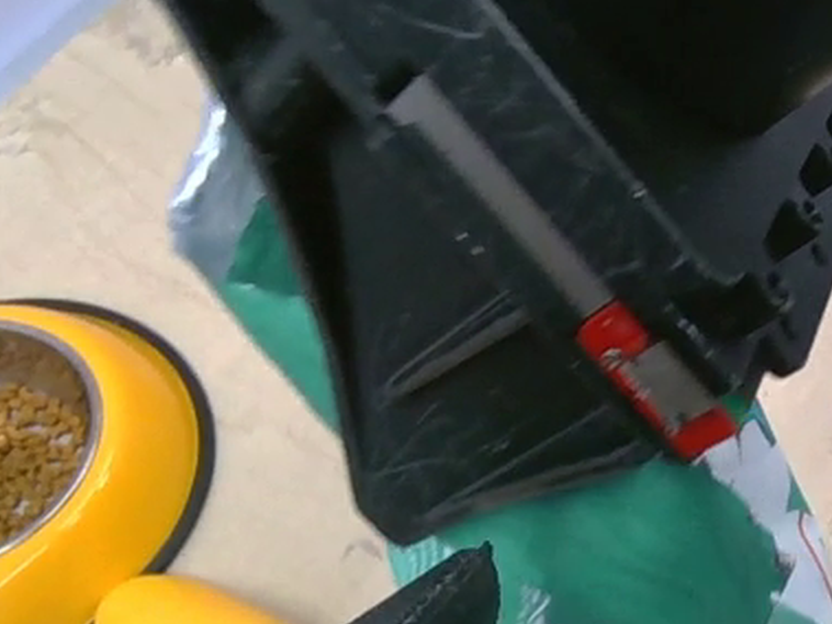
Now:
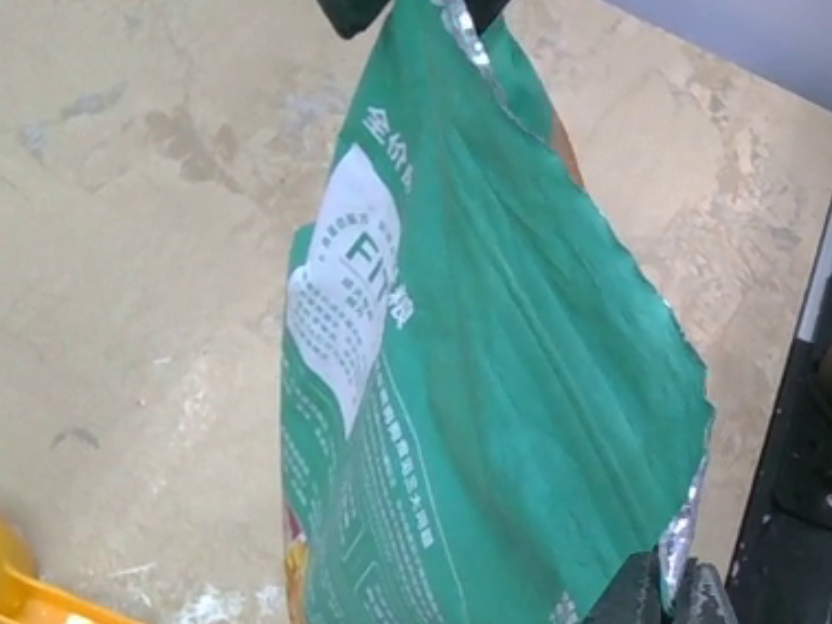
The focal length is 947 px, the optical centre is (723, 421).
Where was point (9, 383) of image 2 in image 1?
[311, 494]
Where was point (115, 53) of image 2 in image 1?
hidden
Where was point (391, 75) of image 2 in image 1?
moved
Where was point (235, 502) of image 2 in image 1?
hidden
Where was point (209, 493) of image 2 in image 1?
hidden
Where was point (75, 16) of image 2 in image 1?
hidden
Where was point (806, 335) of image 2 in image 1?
out of view
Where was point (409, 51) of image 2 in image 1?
moved
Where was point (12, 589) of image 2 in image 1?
out of view
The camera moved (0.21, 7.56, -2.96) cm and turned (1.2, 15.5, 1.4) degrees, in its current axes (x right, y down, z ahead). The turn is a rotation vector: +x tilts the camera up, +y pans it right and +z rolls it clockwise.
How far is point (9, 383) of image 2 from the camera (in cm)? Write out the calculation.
Match in image 1: (311, 494)
Lens distortion: too large to triangulate
Depth: about 46.0 cm
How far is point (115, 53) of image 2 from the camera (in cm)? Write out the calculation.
Match in image 1: hidden, so can't triangulate
Depth: about 56.6 cm
